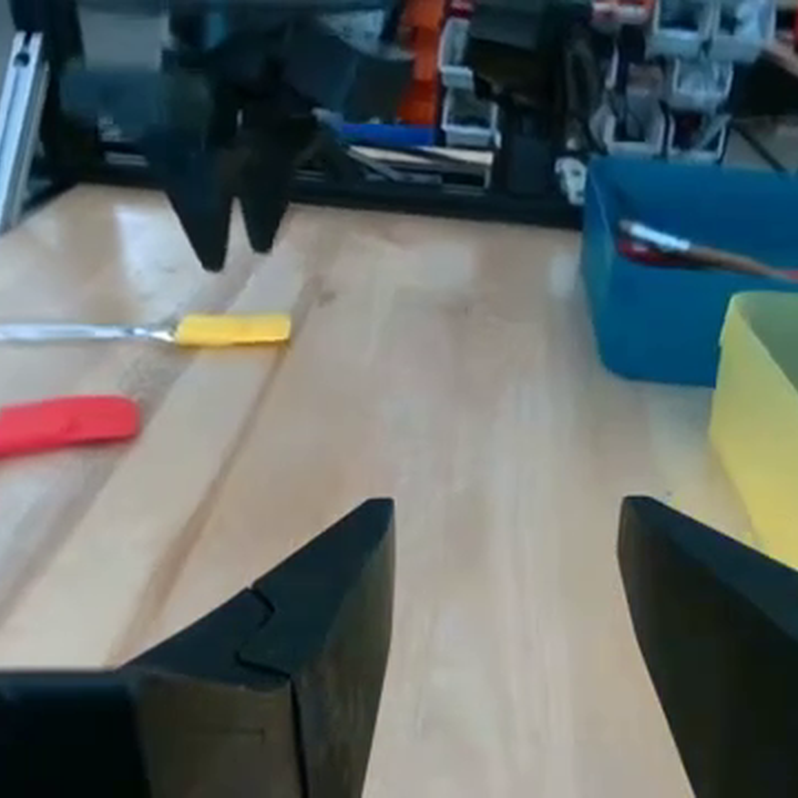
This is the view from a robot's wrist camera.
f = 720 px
**Determine whether the red-headed stick near [58, 426] is within 38 cm of the end-effector fingertips.**
yes

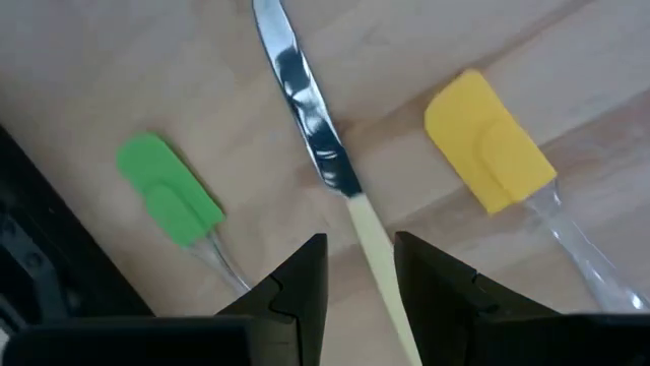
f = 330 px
**Determine whether the yellow-handled knife near [372, 234] is within 10 cm of the end-effector fingertips.**
yes

